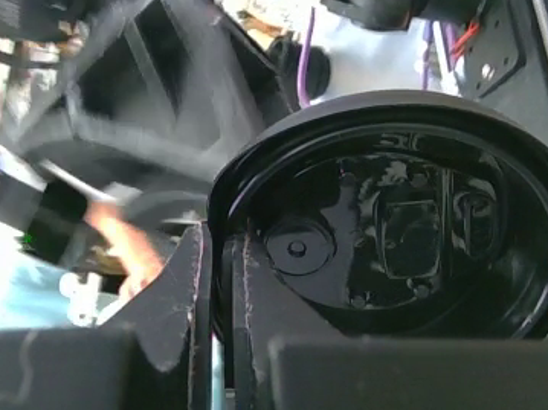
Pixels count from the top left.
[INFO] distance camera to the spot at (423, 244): 6 in
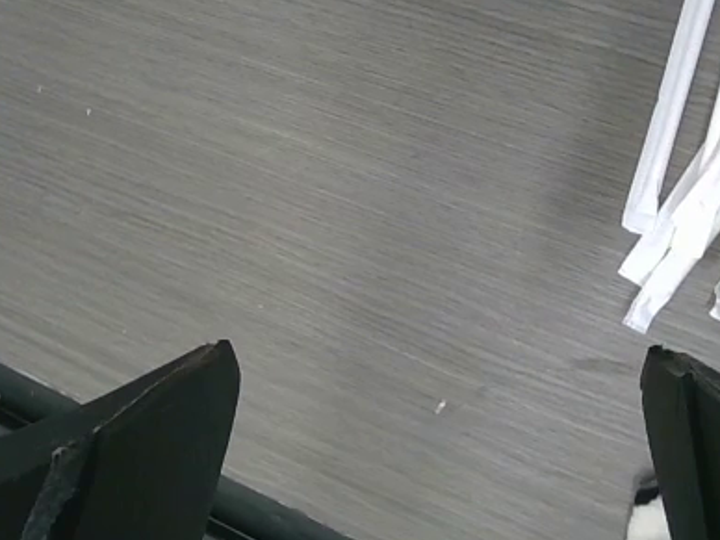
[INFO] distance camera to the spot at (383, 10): 14 in
